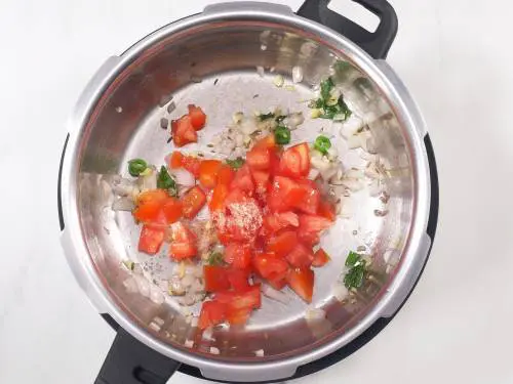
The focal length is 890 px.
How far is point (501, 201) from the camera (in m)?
0.644
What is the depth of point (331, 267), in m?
0.641
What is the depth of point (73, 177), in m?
0.577
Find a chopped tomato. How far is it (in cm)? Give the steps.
Position in the image: (241, 298)
Edge pixels: (215, 299), (260, 297)
Size in the image = √((260 - 215)² + (299 - 297)²) = 45 px
Real size ≈ 3.1 cm
Depth = focal length × real size / size in the image = 890 × 3.1 / 45 = 61.3 cm
